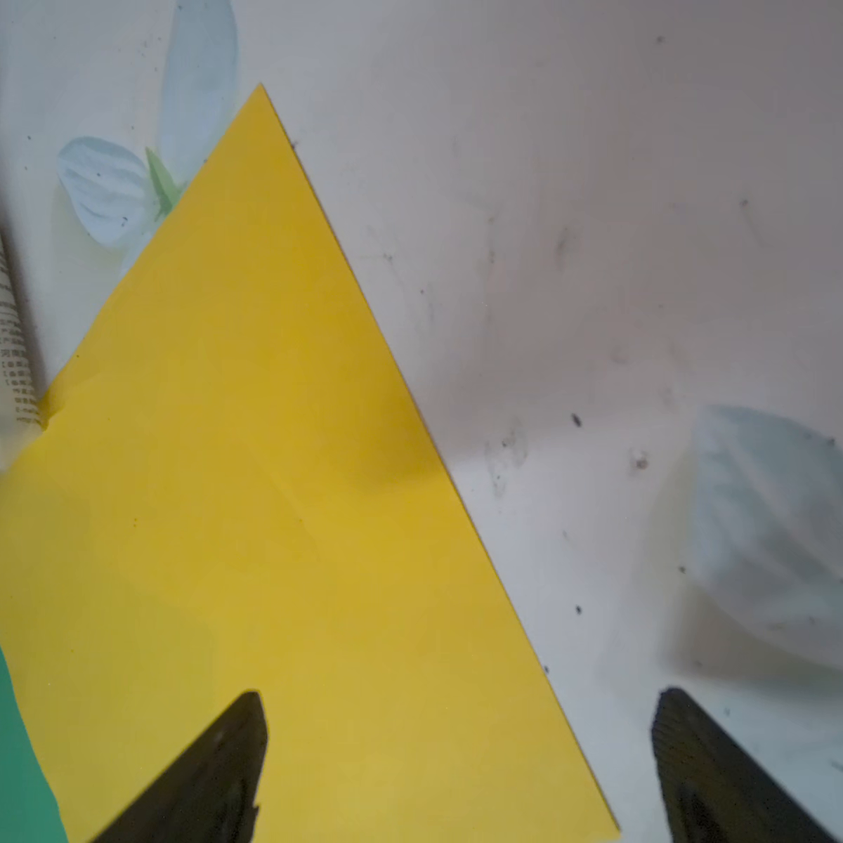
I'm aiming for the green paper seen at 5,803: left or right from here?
Left
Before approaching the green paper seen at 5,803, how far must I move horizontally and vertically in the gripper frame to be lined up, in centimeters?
30.4 cm left, 25.3 cm down
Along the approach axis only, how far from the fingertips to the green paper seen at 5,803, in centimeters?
Around 11.5 cm
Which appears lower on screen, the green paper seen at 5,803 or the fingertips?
The green paper seen at 5,803
